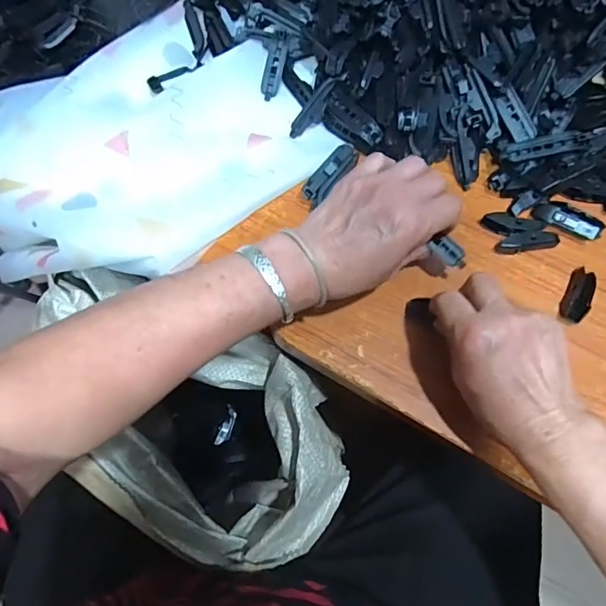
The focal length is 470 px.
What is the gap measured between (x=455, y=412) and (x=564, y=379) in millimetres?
95

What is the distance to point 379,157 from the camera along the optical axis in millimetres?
363

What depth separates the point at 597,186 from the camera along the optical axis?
42.9cm

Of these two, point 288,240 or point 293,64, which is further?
point 293,64

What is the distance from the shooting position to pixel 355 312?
408 millimetres

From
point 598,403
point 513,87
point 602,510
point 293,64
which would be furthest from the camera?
point 293,64

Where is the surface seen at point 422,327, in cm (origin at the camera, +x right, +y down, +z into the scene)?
(10.1, 2.1, 39.9)

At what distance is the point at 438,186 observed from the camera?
13.98 inches

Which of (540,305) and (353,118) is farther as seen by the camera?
(353,118)

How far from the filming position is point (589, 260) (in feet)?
1.365

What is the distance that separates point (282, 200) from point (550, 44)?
0.909 ft

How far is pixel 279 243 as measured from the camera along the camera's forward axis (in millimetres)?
327

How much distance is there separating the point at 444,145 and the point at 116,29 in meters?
0.358

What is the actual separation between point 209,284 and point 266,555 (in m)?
0.267

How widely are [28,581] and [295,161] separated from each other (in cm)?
44.8

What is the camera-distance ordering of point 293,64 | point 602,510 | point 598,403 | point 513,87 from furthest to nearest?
point 293,64, point 513,87, point 598,403, point 602,510

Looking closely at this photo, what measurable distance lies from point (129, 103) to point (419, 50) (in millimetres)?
282

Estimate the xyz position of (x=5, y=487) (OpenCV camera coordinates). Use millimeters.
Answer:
(-146, 90, 231)

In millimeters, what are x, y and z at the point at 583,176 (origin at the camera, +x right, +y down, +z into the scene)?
(251, -113, 423)

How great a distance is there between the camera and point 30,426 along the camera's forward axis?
0.244 meters

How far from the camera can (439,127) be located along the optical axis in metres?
0.432

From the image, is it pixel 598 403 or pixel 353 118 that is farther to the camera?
pixel 353 118

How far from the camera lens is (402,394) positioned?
1.250ft
